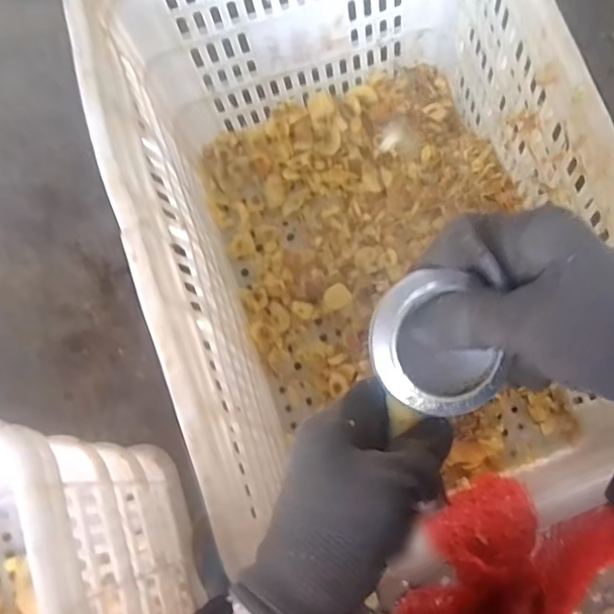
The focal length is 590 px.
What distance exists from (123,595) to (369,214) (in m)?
0.46

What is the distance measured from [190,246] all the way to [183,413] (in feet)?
0.55

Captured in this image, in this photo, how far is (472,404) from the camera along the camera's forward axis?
9.74 inches

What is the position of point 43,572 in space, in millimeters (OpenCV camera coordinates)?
(-165, 170, 387)

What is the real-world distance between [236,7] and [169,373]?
1.208ft

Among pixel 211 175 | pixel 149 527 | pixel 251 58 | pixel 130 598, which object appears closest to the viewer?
pixel 130 598

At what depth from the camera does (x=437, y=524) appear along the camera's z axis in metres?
0.36

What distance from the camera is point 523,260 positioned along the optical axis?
225 mm

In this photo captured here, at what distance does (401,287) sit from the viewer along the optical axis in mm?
252

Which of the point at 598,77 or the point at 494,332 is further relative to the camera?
the point at 598,77

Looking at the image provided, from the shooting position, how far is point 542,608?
38.6 cm

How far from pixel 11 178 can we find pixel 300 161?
1.187ft

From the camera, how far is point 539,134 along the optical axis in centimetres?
51.2

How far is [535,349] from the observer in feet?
0.70

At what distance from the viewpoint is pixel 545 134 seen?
1.646 feet

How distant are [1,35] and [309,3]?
1.566 ft

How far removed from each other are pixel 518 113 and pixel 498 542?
389mm

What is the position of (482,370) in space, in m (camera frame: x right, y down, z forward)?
(0.077, 0.028, 0.248)

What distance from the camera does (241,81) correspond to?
0.68m

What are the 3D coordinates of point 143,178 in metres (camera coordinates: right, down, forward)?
(-0.122, -0.097, 0.489)

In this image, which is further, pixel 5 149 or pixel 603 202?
pixel 5 149

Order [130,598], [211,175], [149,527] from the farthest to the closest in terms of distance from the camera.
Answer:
[211,175] → [149,527] → [130,598]

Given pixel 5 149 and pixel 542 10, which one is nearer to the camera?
pixel 542 10
